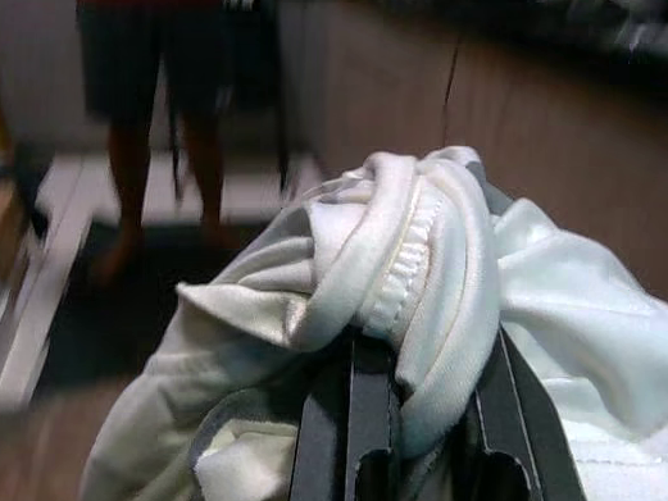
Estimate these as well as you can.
What's the z-distance of the white garment located at column 444, row 294 from the camera? 7.8cm
Which is nearer to the camera, would you say: the spot at column 263, row 438 or the spot at column 323, row 400? the spot at column 323, row 400
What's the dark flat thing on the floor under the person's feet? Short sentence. It looks like a dark floor mat.
Say the depth of the spot at column 531, row 474. 6.5cm
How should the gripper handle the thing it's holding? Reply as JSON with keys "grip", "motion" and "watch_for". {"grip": "firm but gentle, keep the bunched folds between the fingers", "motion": "move slowly and lift clear before travelling", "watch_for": "loose hanging folds snagging or slipping out"}
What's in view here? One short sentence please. A bunched white fabric item in a dark gripper, a brown panel, a dark mat on a light floor, and a barefoot person in dark shorts.
